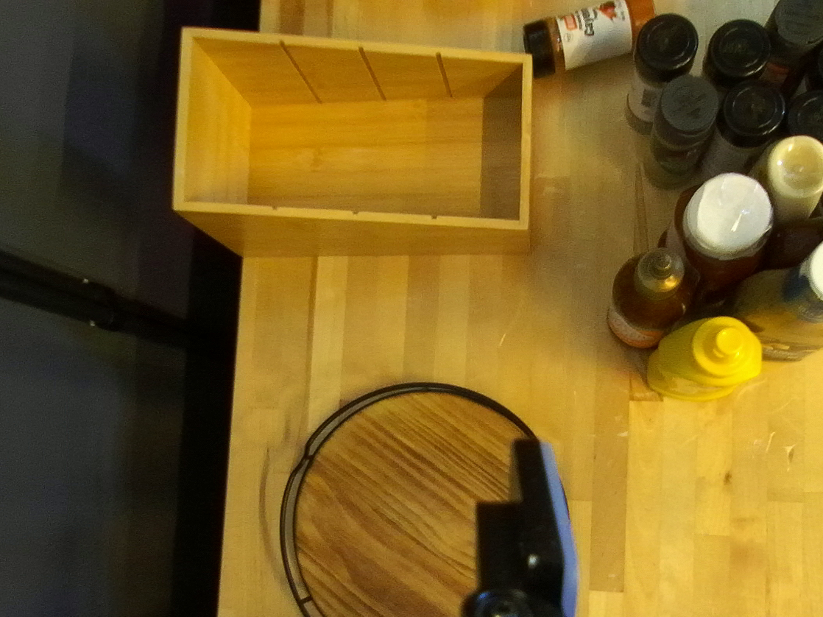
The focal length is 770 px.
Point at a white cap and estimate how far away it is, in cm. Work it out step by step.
Pixel: (730, 208)
Endpoints: (708, 256), (748, 177)
Apparent size = √((748 - 708)² + (256 - 177)²) = 89 px
True size ≈ 5.7 cm
Distance from the camera = focal length × true size / apparent size = 770 × 5.7 / 89 = 49.3 cm
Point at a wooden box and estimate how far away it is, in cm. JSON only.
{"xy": [352, 147], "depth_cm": 70.1}
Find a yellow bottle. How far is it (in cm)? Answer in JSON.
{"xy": [706, 357], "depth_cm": 51.7}
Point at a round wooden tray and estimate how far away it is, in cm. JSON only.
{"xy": [406, 459], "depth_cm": 65.4}
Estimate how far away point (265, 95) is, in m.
0.693
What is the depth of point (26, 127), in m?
0.670
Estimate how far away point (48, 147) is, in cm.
69.8
